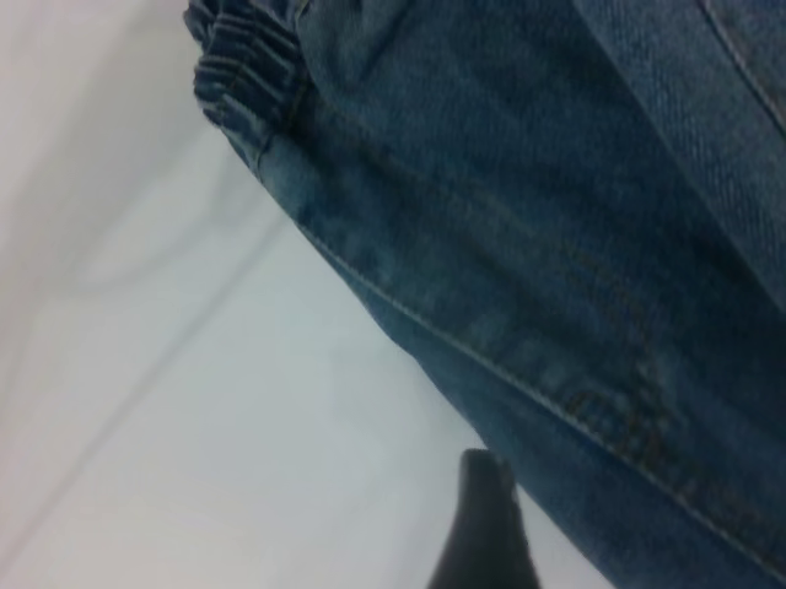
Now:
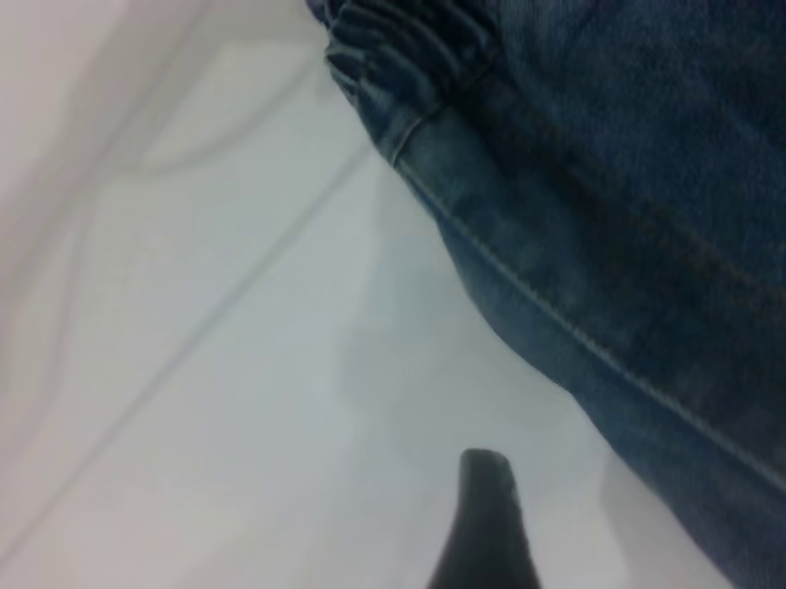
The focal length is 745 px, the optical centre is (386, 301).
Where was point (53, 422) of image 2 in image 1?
[48, 464]
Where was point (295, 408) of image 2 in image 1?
[288, 447]
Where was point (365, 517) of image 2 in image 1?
[359, 557]
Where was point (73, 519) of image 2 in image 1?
[68, 562]
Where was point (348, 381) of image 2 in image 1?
[340, 419]
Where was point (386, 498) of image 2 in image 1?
[380, 538]
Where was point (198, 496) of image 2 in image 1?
[193, 537]
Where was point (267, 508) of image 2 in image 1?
[261, 549]
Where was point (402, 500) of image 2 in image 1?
[396, 539]
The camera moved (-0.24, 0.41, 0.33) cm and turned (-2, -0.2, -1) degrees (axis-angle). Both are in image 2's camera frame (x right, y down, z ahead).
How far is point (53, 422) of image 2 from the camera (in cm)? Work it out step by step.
Same point in image 1: (48, 464)
Lens distortion: small
Corrected for the turn = (48, 464) rotated by (2, 0.2, 1) degrees = (51, 431)
Disparity in y = 431 - 422 = 9 px, too small to triangulate
Depth ≈ 31.6 cm
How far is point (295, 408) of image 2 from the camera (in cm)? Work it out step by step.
Same point in image 1: (288, 447)
Lens distortion: small
Corrected for the turn = (288, 447) rotated by (2, 0.2, 1) degrees = (289, 418)
Disparity in y = 418 - 408 = 10 px
Pixels from centre = 418 - 301 = 117 px
Depth = (focal length × move down - pixels from centre × move ahead) / disparity = (745 × 0.41 - 117 × 0.33) / 10 = (305.45 - 38.61) / 10 = 266.84 / 10 = 26.7 cm
